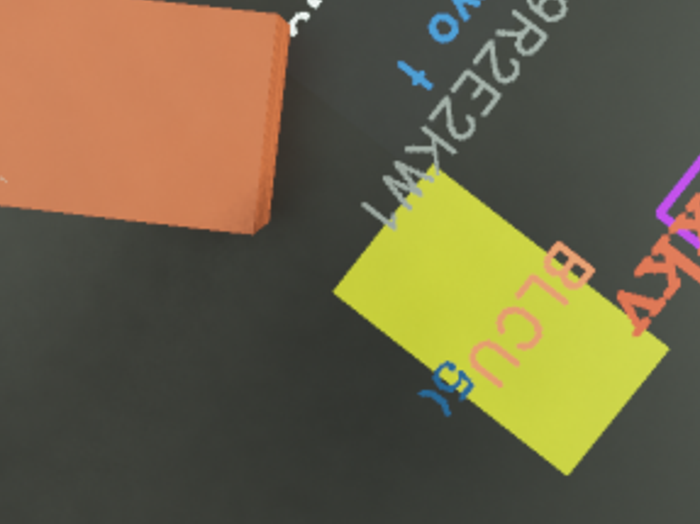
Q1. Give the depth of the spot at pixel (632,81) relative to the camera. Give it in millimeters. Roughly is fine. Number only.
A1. 261

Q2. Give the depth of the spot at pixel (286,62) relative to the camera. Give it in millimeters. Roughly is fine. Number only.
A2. 262

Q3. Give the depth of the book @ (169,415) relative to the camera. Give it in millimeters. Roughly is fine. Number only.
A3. 268

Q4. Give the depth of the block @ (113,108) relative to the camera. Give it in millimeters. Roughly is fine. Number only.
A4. 234

